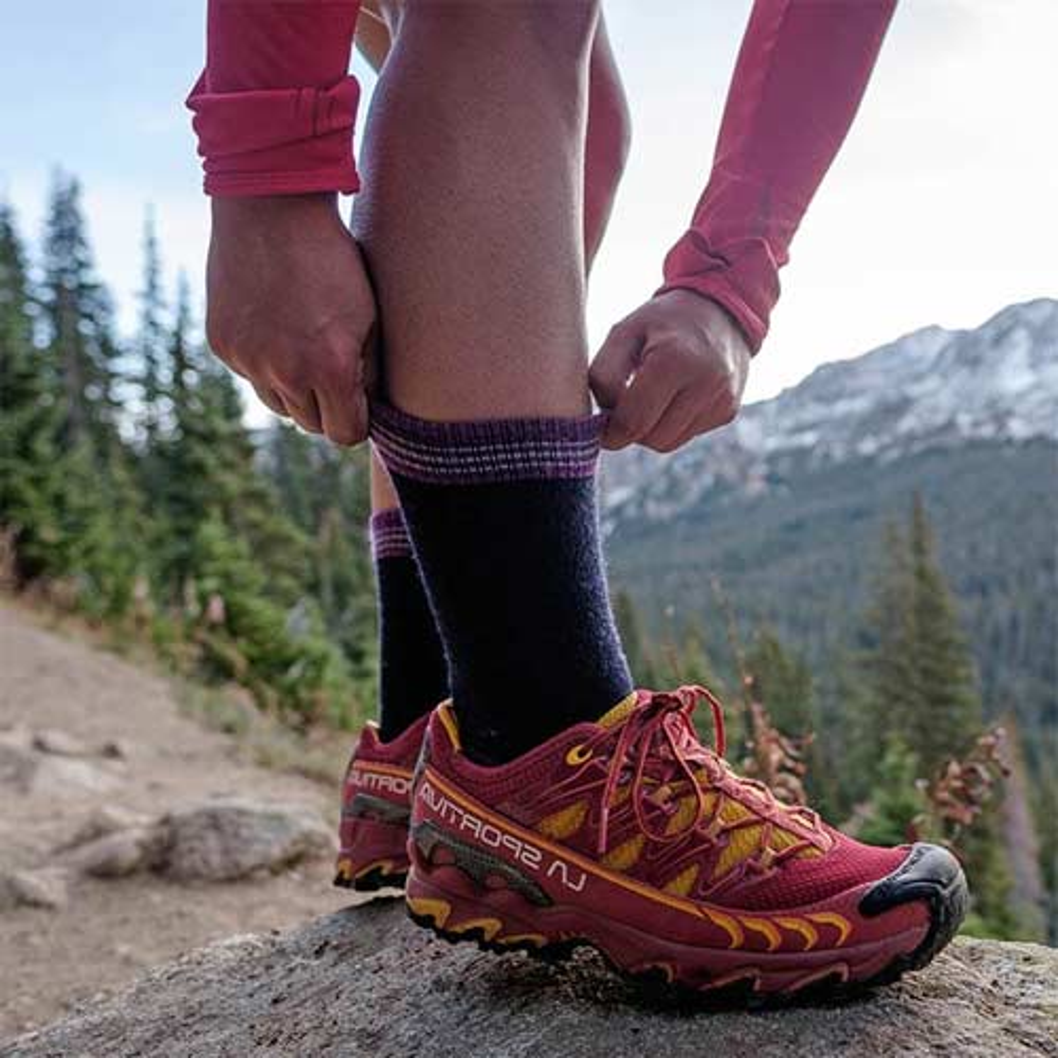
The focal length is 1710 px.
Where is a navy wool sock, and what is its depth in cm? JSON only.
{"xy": [508, 572], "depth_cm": 79.2}
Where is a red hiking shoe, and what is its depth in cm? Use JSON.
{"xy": [665, 862], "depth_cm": 80.5}
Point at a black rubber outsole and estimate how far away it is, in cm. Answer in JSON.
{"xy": [826, 989], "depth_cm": 79.2}
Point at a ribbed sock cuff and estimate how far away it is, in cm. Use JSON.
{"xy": [485, 447], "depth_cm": 78.1}
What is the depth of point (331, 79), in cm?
75.6
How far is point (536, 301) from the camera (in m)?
0.78
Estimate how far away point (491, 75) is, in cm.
78.5
